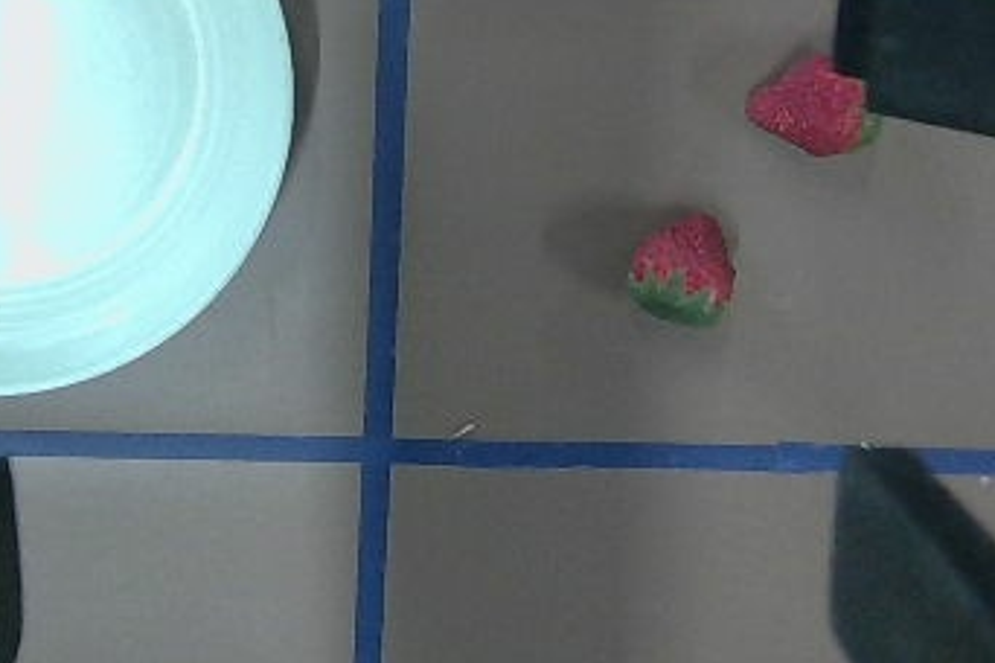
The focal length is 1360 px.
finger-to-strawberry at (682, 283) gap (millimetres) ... 284
